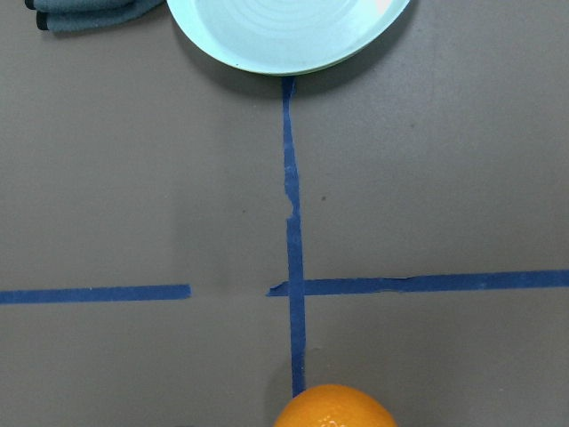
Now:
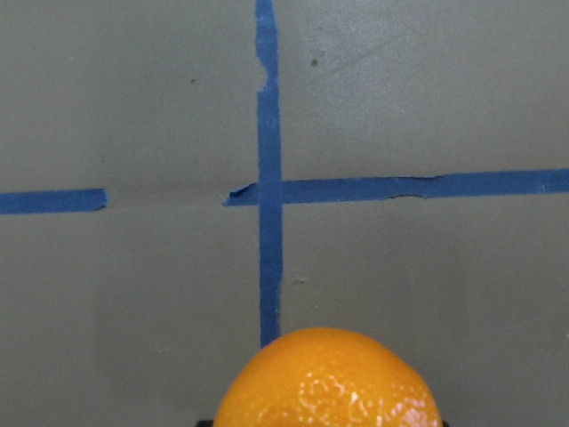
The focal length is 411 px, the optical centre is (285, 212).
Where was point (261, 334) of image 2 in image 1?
[293, 383]
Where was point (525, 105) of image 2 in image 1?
[470, 227]
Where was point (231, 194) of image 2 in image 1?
[271, 288]
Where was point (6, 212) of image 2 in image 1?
[127, 299]
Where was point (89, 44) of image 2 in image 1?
[175, 186]
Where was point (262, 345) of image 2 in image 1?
[293, 391]
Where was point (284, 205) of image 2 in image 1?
[305, 296]
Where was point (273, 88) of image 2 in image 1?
[297, 216]
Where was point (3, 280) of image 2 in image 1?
[126, 344]
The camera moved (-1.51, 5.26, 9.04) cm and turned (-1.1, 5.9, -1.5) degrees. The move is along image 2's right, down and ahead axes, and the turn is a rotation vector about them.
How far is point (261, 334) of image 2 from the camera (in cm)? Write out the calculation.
Match in image 1: (293, 383)
Lens distortion: small
Corrected for the turn = (293, 383) rotated by (1.1, -5.9, 1.5) degrees = (246, 374)
Disparity in y = 374 − 334 = 40 px
Pixels from centre = 374 − 212 = 162 px
Depth = (focal length × move down − pixels from centre × move ahead) ÷ disparity = (411 × 5.26 − 162 × 9.04) ÷ 40 = (2161.86 − 1464.48) ÷ 40 = 697.38 ÷ 40 = 17.4 cm
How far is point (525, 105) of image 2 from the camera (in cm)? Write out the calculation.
Match in image 1: (470, 227)
Lens distortion: small
Corrected for the turn = (470, 227) rotated by (1.1, -5.9, 1.5) degrees = (421, 223)
Disparity in y = 223 − 105 = 118 px
Pixels from centre = 223 − 212 = 11 px
Depth = (focal length × move down − pixels from centre × move ahead) ÷ disparity = (411 × 5.26 − 11 × 9.04) ÷ 118 = (2161.86 − 99.44) ÷ 118 = 2062.42 ÷ 118 = 17.5 cm
